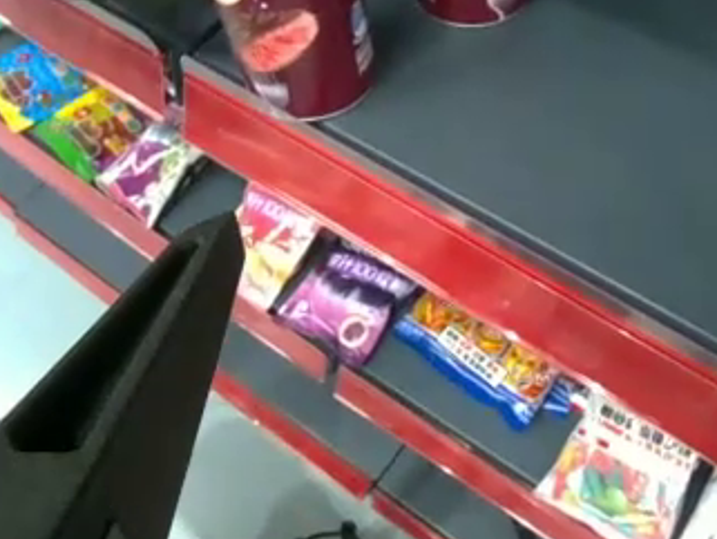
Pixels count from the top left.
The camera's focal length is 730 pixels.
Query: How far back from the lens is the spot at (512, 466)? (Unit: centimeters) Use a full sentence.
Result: The range from the camera to the spot at (512, 466) is 67.8 cm.
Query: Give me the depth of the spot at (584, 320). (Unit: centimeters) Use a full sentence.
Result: The distance between the lens and the spot at (584, 320) is 29.6 cm.
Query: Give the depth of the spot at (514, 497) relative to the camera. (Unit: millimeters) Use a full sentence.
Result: The distance from the camera to the spot at (514, 497) is 677 mm.
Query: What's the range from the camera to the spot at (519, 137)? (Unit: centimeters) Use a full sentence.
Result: The estimated depth of the spot at (519, 137) from the camera is 34.1 cm.
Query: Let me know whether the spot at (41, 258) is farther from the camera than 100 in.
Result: No.
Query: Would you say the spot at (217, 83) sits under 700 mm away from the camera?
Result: Yes.
